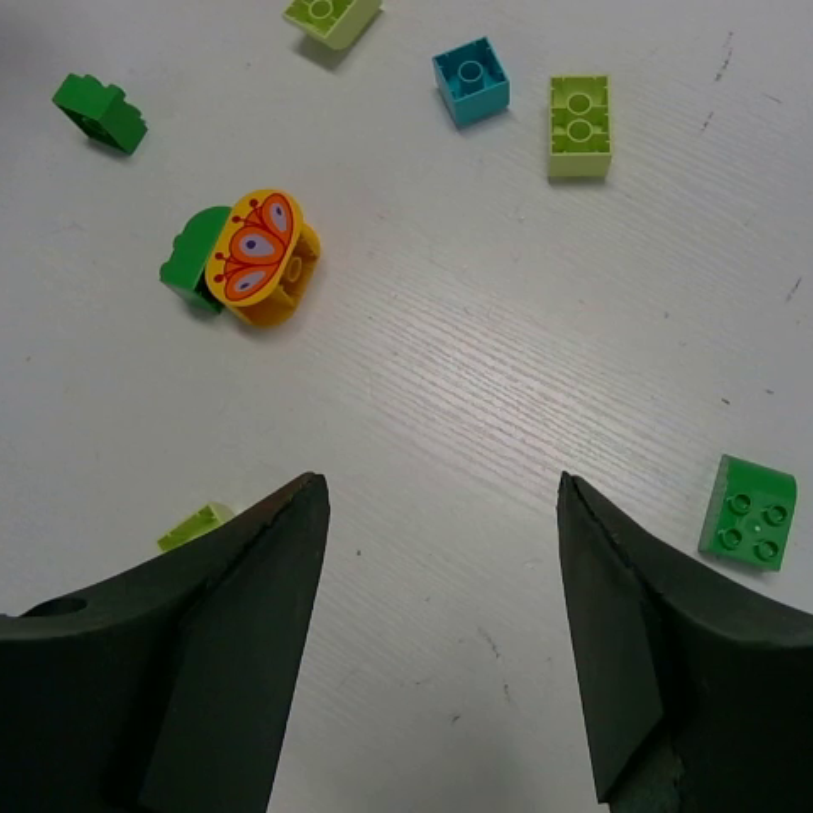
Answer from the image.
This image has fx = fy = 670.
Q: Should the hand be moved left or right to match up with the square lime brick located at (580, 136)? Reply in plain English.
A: Right!
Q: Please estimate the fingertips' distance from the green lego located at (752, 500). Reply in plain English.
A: 19.7 cm in a straight line.
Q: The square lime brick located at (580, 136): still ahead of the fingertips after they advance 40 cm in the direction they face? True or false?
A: False.
